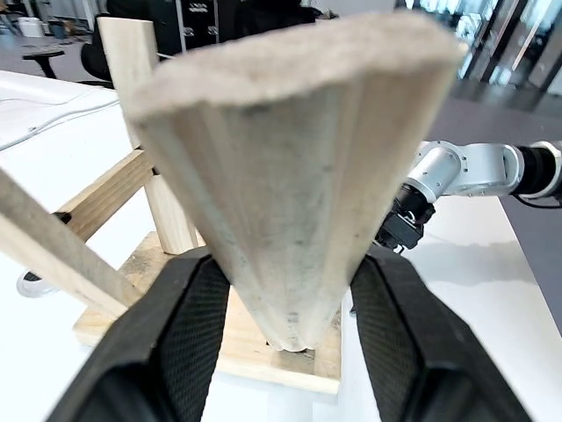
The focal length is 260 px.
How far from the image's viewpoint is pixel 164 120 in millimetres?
44

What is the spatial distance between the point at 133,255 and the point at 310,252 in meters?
0.27

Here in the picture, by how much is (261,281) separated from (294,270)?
0.50 inches

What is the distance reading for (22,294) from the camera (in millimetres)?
279

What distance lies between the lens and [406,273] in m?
0.07

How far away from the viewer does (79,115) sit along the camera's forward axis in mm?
633

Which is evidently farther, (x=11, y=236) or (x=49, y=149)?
(x=49, y=149)

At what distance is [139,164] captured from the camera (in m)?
0.21

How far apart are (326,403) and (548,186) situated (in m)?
0.35

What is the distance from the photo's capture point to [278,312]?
97mm

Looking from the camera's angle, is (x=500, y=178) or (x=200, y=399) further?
(x=500, y=178)

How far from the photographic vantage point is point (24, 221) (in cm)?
12.9

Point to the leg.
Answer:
(291, 176)

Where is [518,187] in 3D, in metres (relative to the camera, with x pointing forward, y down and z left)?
(0.312, -0.049, -0.272)

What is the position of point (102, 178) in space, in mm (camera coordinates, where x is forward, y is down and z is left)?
(191, -37, 132)

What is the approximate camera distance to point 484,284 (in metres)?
0.34

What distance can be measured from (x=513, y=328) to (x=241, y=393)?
306 millimetres

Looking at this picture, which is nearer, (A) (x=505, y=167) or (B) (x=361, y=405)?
(B) (x=361, y=405)
